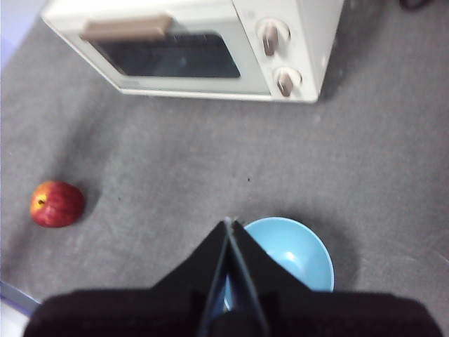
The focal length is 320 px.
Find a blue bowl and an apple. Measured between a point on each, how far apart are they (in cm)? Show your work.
Blue bowl: pixel (295, 256), depth ≈ 38.0 cm
Apple: pixel (57, 203), depth ≈ 48.4 cm
Offset in the image plane ≈ 34.5 cm
Depth offset = 48.4 - 38.0 = 10.4 cm
Straight-line distance = √(offset in the image plane² + depth offset²) = √(34.5² + 10.4²) = 36.0 cm
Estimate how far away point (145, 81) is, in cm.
53.2
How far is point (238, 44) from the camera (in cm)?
37.5
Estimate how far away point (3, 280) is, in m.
0.531
